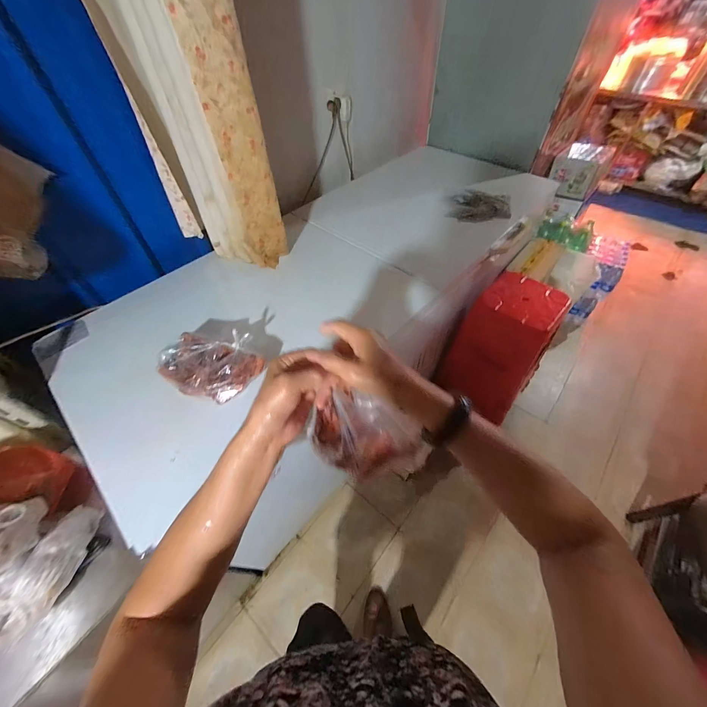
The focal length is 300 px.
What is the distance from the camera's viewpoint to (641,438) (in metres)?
1.51

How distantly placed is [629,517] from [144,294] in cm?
223.0

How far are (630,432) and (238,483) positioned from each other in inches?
77.17

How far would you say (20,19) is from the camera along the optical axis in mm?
711

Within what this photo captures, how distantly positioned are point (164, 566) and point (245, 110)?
92.4cm

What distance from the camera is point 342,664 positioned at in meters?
0.29

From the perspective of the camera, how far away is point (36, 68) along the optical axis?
779mm

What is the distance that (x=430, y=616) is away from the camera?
4.015ft

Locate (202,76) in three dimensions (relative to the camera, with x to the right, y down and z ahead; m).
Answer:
(-0.333, -0.613, 0.660)

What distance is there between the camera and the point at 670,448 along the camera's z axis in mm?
1493

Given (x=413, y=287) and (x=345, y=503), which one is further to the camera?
(x=345, y=503)

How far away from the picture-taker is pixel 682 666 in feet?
0.68

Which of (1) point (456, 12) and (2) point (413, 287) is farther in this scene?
(1) point (456, 12)

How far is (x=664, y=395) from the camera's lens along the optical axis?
5.296ft

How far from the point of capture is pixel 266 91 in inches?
44.43

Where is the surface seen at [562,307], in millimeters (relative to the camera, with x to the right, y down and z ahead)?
(778, -171, 1110)

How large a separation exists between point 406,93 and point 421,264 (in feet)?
4.56

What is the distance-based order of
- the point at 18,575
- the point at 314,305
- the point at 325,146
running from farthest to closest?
the point at 325,146 > the point at 314,305 > the point at 18,575

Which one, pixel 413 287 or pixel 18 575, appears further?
pixel 413 287

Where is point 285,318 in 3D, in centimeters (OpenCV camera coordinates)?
(-21.0, -10.8, 91.7)

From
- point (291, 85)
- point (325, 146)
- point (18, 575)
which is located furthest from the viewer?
point (325, 146)

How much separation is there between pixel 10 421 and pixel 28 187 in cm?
64.1

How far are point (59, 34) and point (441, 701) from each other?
144.1 centimetres
